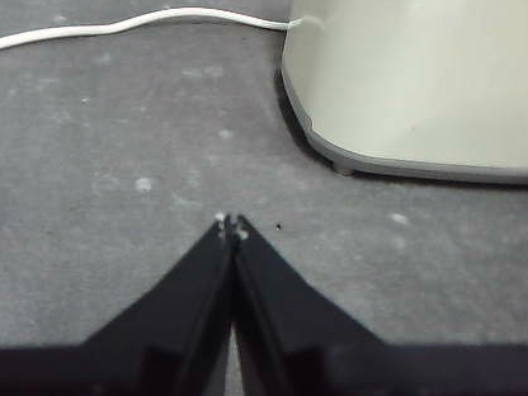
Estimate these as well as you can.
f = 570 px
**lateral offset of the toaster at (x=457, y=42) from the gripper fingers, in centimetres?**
Approximately 11.4 centimetres to the right.

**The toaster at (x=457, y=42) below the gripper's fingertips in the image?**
No.

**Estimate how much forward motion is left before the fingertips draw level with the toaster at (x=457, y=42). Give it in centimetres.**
Around 17.2 centimetres forward.

